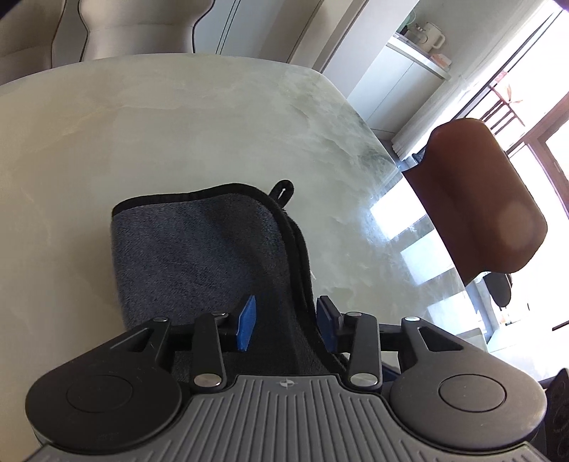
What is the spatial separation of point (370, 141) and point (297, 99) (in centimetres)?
13.5

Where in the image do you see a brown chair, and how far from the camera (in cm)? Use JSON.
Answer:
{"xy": [480, 203], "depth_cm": 58.6}

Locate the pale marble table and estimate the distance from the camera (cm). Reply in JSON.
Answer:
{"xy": [178, 124], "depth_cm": 25.6}

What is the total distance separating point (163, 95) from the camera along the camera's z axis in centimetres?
27.0

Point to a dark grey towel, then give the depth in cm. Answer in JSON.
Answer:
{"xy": [199, 256], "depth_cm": 17.8}

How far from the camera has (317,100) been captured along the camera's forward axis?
1.309 ft

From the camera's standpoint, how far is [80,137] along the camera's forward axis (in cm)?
19.9

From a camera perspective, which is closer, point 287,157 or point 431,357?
point 431,357

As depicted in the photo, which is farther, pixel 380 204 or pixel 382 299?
pixel 380 204

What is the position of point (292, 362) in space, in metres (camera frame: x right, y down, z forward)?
(0.005, 0.076, 0.152)

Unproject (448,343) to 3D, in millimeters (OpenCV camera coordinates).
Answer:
(51, 32, 67)

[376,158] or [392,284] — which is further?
[376,158]

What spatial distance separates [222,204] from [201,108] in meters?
0.166

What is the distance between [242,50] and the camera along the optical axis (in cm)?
100.0

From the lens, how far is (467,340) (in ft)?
0.935

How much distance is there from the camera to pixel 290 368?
0.150 m

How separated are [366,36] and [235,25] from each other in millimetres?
567

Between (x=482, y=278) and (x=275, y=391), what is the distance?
2149 mm

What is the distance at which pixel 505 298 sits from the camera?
1459 mm

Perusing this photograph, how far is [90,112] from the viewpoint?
21.6 cm
